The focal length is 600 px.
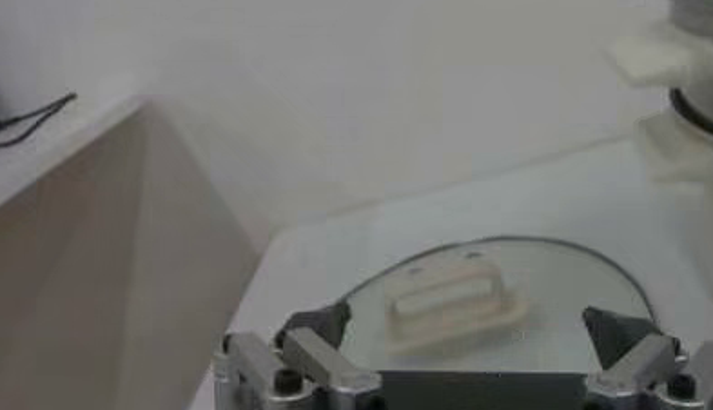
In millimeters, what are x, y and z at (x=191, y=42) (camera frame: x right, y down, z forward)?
(-170, -171, 648)

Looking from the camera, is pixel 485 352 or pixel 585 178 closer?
pixel 485 352

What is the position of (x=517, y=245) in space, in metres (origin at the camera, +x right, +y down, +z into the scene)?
(0.145, 0.036, 0.523)

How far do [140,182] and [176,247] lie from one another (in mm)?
91

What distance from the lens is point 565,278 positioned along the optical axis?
0.461 metres

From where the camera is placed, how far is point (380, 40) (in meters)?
0.620

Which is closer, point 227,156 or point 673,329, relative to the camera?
point 673,329

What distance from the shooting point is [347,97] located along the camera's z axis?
25.68 inches

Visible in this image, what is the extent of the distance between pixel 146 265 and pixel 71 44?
272 mm

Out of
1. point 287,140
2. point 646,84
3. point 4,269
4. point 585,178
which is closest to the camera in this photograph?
point 646,84

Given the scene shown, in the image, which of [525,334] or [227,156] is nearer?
[525,334]

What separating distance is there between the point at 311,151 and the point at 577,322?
14.59 inches

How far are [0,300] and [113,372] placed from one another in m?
0.164

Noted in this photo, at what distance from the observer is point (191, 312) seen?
80.7 cm

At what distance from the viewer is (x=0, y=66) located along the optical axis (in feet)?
2.259

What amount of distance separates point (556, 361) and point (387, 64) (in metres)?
0.362

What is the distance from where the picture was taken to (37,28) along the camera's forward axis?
664 mm

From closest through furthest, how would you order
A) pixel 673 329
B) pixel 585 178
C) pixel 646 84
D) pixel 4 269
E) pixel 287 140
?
pixel 646 84 < pixel 673 329 < pixel 585 178 < pixel 287 140 < pixel 4 269

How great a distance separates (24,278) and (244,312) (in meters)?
0.369

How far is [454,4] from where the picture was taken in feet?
1.943

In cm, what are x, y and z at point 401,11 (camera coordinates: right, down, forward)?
(4.7, -19.9, 60.4)

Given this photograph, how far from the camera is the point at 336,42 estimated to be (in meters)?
0.627

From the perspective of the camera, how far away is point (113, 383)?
0.873m
